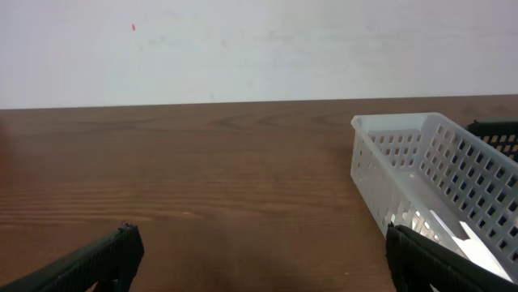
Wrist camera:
Operator: Along the direction of approach, how far does the white basket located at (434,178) lie ahead of the tips, in inches?
Robot: 9.2
Operator: State whether the white basket appears left or right of the gripper.
Robot: right
